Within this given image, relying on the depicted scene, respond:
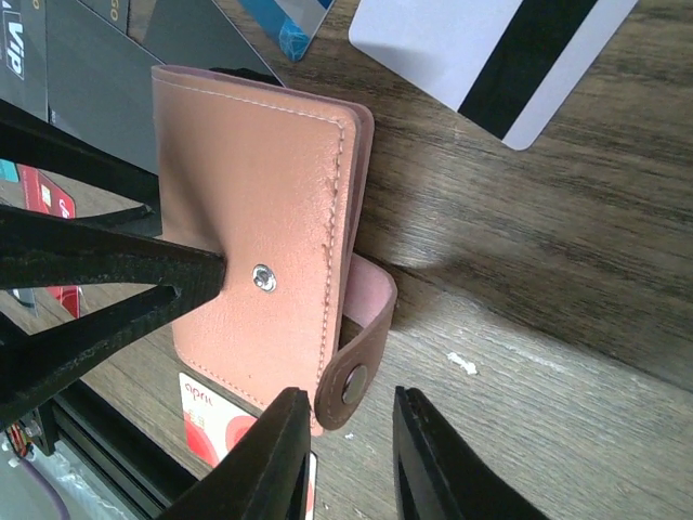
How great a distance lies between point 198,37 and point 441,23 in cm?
8.2

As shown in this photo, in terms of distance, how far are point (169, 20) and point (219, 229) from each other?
2.93 inches

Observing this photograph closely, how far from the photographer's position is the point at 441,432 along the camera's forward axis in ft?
0.229

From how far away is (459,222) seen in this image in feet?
0.353

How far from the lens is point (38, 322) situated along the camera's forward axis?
0.304 m

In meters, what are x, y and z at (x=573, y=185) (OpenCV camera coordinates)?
(0.050, -0.016, 0.091)

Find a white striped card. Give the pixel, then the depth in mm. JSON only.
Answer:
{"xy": [499, 54], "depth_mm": 90}

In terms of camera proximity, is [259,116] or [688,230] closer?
[688,230]

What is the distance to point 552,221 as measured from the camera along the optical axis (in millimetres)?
96

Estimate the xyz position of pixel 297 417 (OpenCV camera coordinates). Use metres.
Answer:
(-0.009, 0.031, 0.082)

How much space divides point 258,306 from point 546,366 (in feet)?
0.272

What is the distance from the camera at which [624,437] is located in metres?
0.102

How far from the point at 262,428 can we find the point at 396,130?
0.078 meters

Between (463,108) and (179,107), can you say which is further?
(179,107)

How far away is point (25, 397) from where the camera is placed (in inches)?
4.19

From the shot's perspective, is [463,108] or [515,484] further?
[515,484]

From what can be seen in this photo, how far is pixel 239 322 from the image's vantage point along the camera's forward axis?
0.459 feet

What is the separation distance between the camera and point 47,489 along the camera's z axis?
0.409 meters
